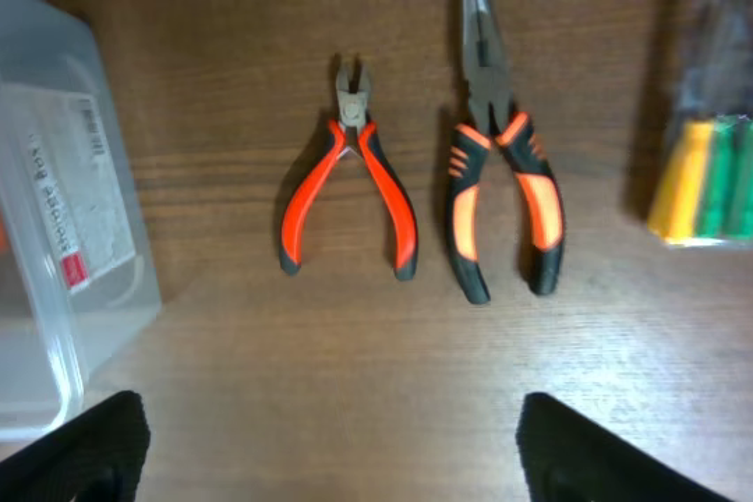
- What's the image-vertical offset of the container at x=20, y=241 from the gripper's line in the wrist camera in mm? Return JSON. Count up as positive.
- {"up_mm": 8}
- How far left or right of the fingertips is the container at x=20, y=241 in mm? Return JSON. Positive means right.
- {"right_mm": -110}
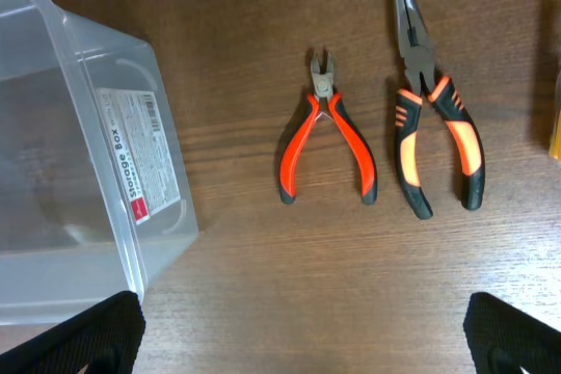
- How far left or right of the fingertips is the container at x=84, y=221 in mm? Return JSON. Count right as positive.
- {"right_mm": -205}
